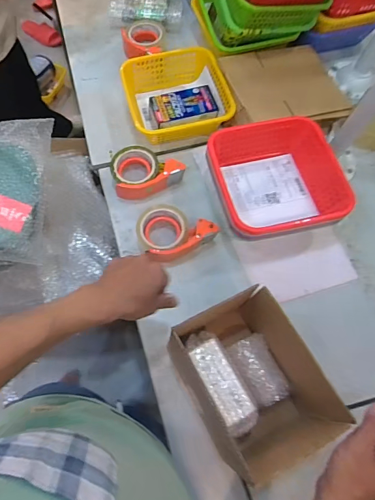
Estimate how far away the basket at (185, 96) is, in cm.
84.7
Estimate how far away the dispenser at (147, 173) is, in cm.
77.3
